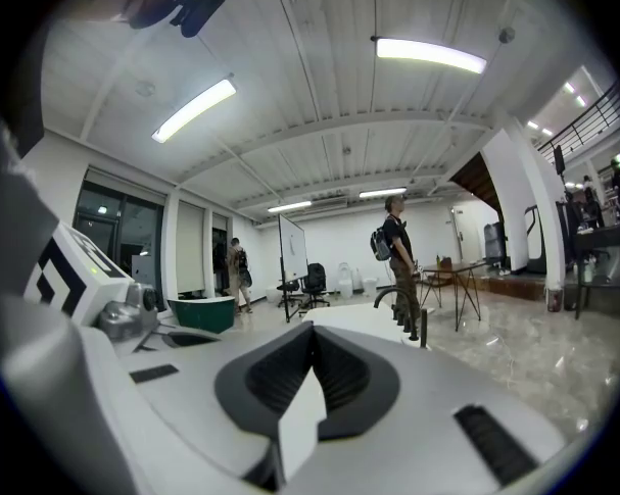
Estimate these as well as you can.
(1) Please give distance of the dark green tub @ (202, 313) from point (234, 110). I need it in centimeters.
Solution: About 292.5 cm.
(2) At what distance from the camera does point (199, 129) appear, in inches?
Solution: Maybe 61.2 in.
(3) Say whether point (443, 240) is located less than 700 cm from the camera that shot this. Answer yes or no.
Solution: Yes.
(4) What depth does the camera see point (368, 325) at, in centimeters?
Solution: 102.3 cm or so.
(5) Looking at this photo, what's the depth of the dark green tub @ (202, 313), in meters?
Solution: Estimated at 2.030 m.
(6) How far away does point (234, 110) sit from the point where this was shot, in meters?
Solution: 1.443 m.
